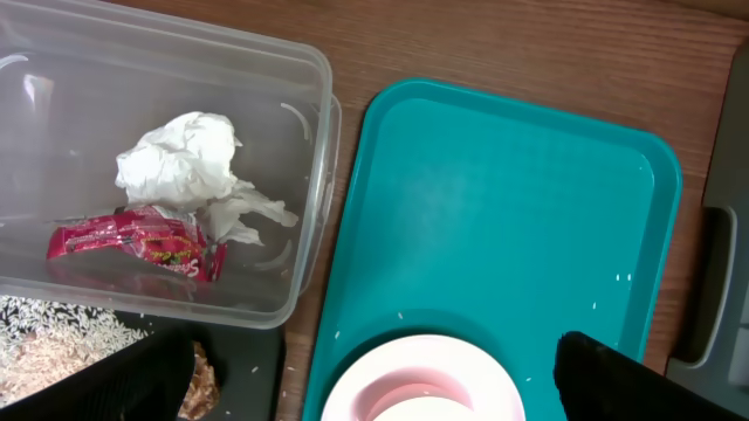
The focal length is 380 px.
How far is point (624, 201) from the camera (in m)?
0.366
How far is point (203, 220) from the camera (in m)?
0.299
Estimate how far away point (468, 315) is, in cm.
35.7
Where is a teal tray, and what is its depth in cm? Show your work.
Pixel: (513, 199)
Opposite edges: (338, 243), (650, 314)
Apparent size = √((650 − 338)² + (314 − 243)²) = 320 px
True size ≈ 30.4 cm
Depth = focal length × true size ÷ apparent size = 380 × 30.4 ÷ 320 = 36.1 cm
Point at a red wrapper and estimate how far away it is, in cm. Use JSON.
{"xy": [157, 234], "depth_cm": 28.6}
